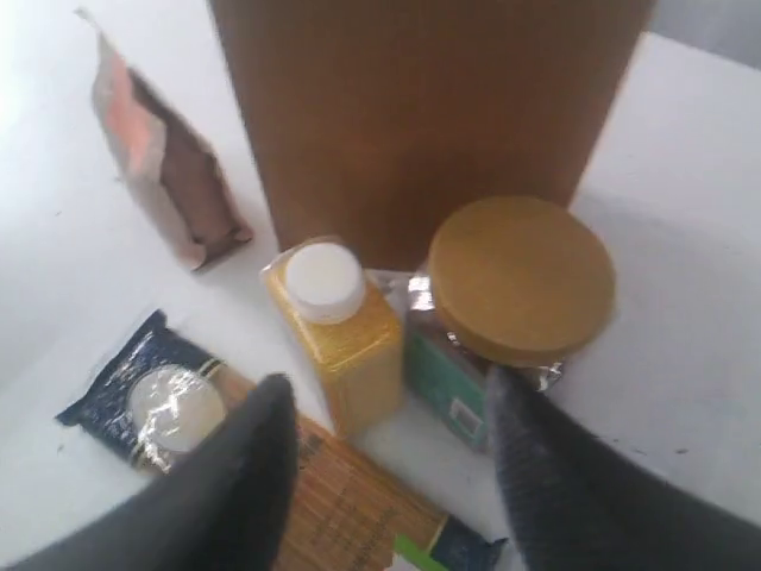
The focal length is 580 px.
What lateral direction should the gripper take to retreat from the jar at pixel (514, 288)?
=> left
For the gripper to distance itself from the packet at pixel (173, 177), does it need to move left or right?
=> right
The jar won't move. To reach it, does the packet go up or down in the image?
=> down
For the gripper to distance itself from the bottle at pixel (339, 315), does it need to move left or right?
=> right
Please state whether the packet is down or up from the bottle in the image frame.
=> up
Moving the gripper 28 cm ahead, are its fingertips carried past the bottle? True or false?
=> true
